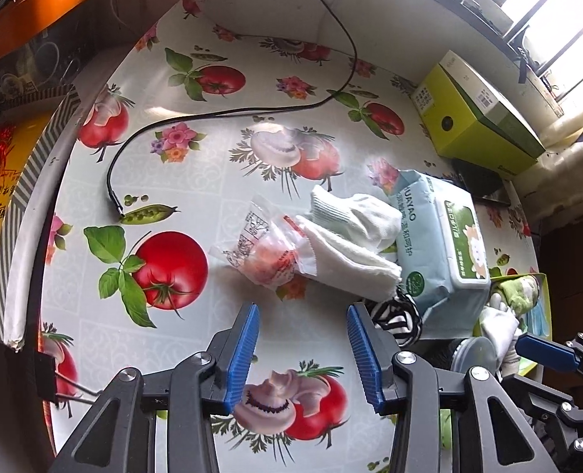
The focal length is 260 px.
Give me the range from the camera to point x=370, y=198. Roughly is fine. Approx. 21 cm
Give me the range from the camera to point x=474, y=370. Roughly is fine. Approx. 6 cm
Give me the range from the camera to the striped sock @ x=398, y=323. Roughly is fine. Approx. 20 cm
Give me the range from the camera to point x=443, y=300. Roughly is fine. Approx. 19 cm
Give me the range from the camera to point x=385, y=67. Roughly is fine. Approx. 39 cm
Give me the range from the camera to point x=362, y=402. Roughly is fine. Approx. 20 cm
